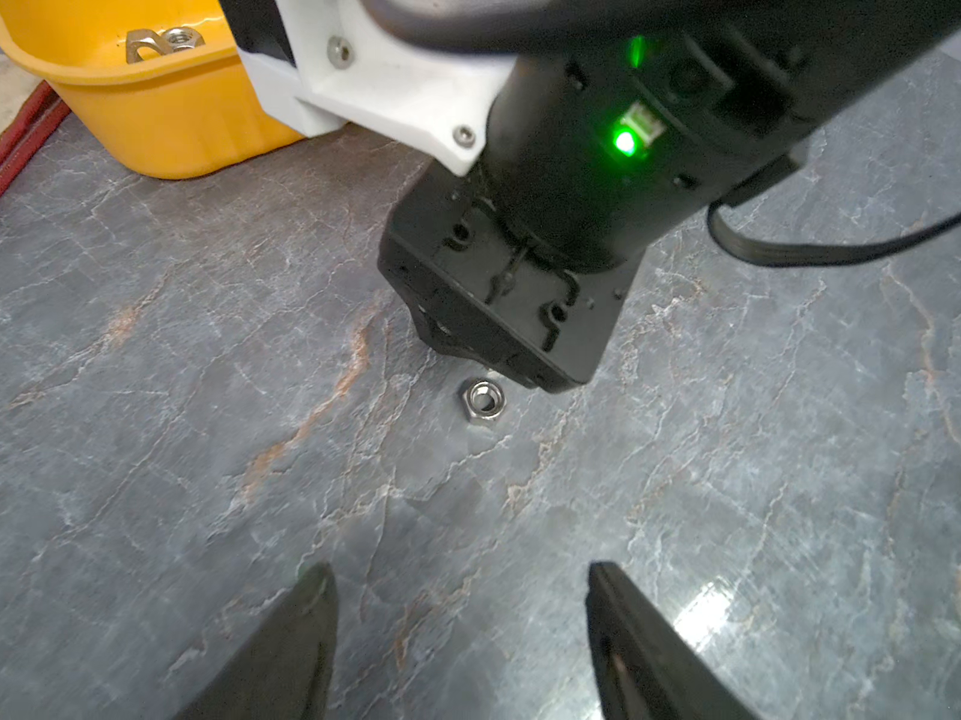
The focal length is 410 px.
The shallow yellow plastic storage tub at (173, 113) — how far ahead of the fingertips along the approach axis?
~6.3 in
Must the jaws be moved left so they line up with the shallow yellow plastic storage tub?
yep
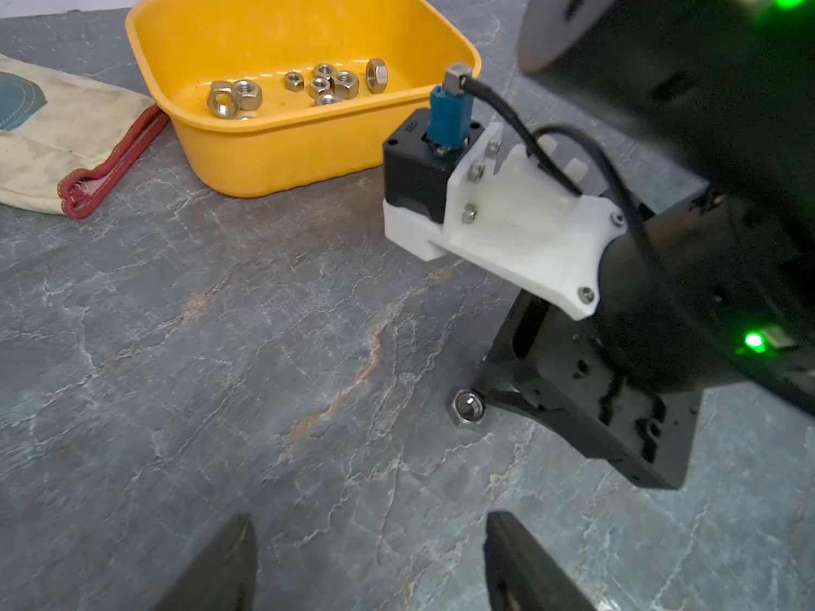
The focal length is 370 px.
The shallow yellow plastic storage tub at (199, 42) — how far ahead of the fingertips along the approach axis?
~12.1 in
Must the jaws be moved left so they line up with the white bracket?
nope
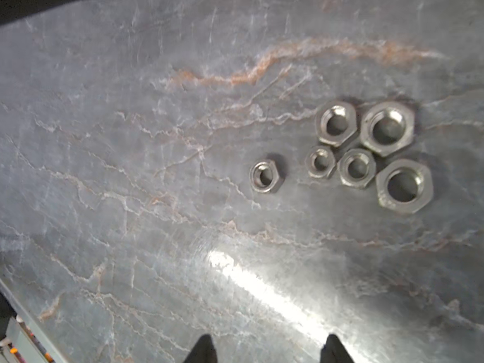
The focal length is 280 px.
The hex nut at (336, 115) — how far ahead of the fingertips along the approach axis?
~3.7 in
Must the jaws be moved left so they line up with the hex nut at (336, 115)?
nope
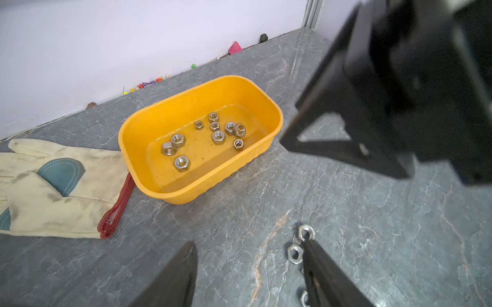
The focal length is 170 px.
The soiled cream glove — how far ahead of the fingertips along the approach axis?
~6.0 in
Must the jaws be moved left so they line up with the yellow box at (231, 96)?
yep
